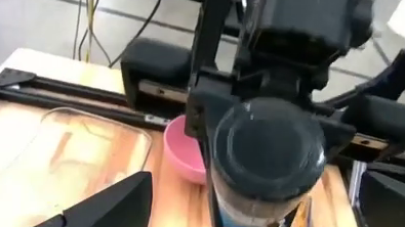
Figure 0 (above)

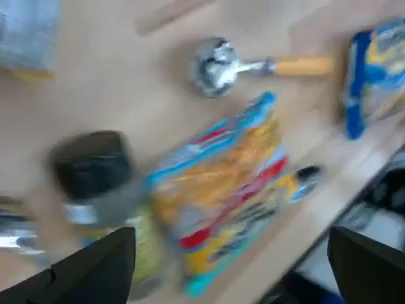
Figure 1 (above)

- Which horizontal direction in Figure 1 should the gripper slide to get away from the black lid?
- right
